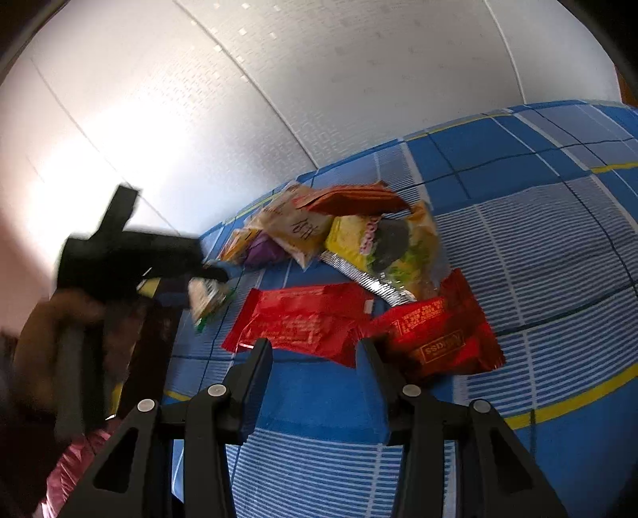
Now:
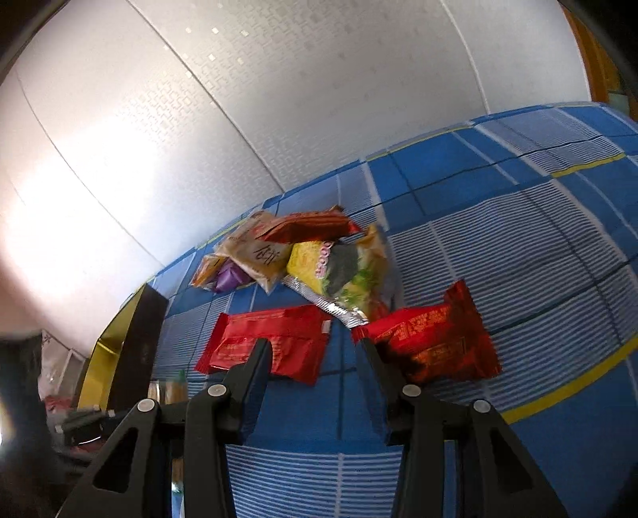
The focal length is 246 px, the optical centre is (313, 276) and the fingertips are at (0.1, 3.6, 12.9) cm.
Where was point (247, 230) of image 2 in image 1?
[284, 203]
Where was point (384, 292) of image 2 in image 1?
[434, 272]
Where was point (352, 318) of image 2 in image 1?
[399, 298]
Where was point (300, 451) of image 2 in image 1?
[333, 439]
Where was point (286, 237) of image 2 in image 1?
[330, 209]
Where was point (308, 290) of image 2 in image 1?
[350, 267]
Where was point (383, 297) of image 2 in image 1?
[433, 277]
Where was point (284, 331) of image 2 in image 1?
[323, 309]
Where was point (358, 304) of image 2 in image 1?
[407, 283]
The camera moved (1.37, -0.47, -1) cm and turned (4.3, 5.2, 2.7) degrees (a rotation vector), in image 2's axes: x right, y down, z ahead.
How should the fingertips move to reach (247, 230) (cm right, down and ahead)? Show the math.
In image 1: (284, 203)
Lens distortion: small
Without the rotation = (284, 203) rotated by (-4.3, -5.2, -2.7) degrees = (259, 224)
Disparity in x = 259 − 247 = 12 px
Pixels from centre = 259 − 313 = -54 px
Depth = (focal length × move right − pixels from centre × move ahead) / disparity = (246 × 1.37 − (-54) × (-1)) / 12 = (337.02 − 54) / 12 = 283.02 / 12 = 23.6 cm
Right of the camera ≈ -6.6 cm
Down from the camera ≈ -4.6 cm
Offset = (right, down, depth) − fingertips = (-6.6, -4.6, 23.6) − (0.1, 3.6, 12.9) = (-6.7, -8.2, 10.7) cm
Between the fingers? no
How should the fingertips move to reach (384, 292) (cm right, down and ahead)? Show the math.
In image 1: (434, 272)
Lens distortion: too large to triangulate
Depth by eye ≈ 14.3 cm
Right of the camera ≈ 4.3 cm
Down from the camera ≈ 1.0 cm
Offset = (right, down, depth) − fingertips = (4.3, 1.0, 14.3) − (0.1, 3.6, 12.9) = (4.2, -2.6, 1.4) cm
Between the fingers? no
